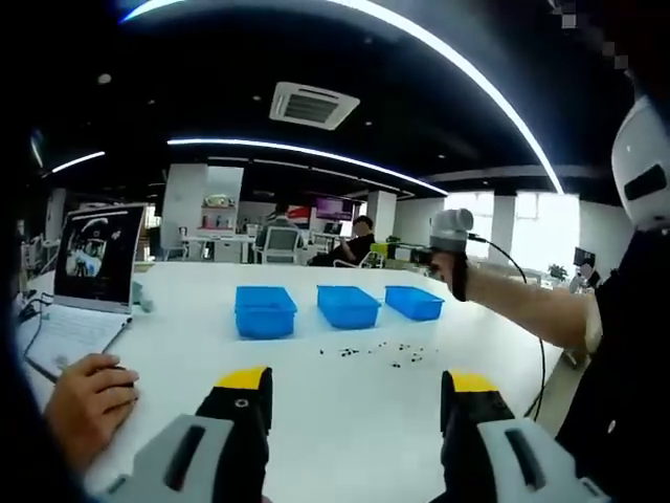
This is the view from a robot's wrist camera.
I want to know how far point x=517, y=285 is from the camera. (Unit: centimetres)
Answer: It's 25.9 cm away.
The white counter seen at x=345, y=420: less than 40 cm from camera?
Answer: yes
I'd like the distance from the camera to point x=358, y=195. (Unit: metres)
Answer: 5.156 m.
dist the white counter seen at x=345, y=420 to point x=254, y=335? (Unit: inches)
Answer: I'd say 9.4 in.
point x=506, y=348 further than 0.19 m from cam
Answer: yes
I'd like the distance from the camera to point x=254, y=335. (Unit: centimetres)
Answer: That's 36.7 cm.
